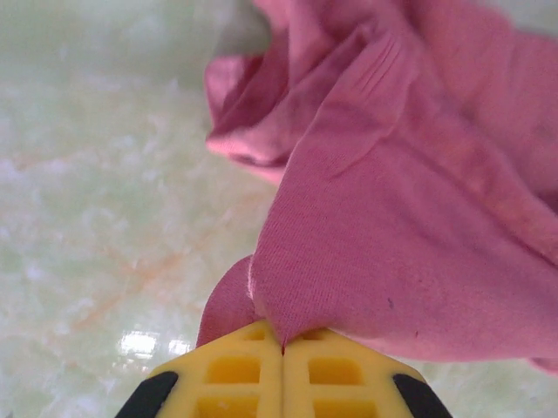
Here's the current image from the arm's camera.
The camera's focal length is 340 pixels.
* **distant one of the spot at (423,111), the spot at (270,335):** spot at (423,111)
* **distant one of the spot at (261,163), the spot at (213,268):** spot at (213,268)
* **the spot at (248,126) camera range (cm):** 17.9
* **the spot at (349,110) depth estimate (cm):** 17.4
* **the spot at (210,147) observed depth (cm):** 18.7
